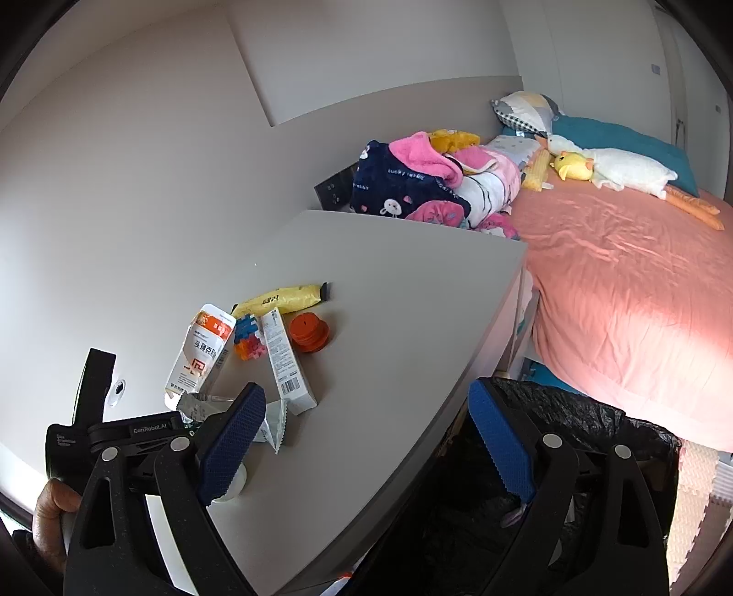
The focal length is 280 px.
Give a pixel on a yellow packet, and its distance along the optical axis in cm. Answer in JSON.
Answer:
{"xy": [284, 298], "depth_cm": 34.6}

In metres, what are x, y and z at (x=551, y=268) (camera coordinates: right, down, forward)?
(0.500, -0.107, 0.641)

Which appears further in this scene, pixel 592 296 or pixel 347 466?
pixel 592 296

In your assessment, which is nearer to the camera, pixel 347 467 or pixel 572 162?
pixel 347 467

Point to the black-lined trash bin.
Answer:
(573, 440)

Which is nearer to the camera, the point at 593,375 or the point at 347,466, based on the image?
the point at 347,466

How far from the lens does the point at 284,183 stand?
0.561m

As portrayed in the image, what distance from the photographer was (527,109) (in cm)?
114.0

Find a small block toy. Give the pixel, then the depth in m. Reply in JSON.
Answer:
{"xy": [250, 342], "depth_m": 0.311}

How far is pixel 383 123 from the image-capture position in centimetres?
70.9

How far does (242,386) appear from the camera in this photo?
29.7cm

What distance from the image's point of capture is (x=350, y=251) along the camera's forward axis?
0.429 m

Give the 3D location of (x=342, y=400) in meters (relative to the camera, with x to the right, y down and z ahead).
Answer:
(-0.023, 0.086, 0.254)

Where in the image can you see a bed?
(619,275)

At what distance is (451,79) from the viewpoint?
88.3cm

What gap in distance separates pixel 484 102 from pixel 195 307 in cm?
166.2

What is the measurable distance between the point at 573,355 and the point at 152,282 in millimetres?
1072

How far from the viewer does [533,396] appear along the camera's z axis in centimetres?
28.0

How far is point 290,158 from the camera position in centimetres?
54.6

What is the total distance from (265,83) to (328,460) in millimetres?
668

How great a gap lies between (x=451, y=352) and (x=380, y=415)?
0.295ft
